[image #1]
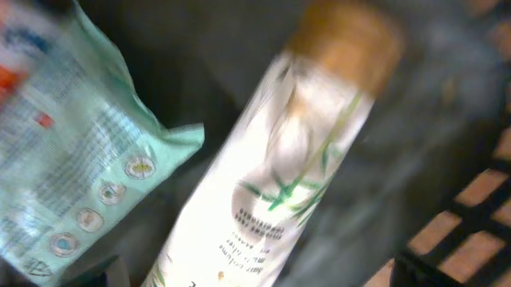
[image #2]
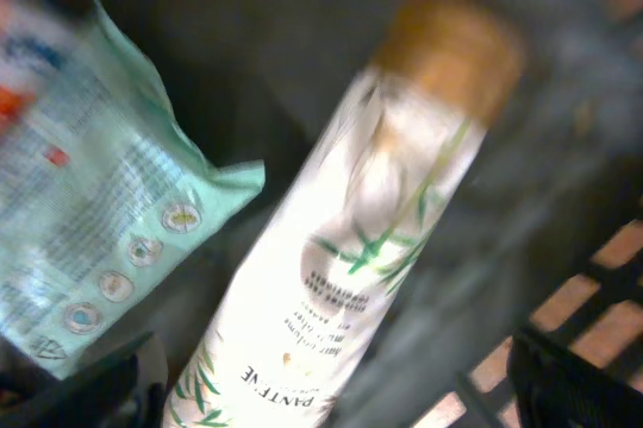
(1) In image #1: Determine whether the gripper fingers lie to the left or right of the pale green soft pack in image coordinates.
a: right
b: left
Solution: a
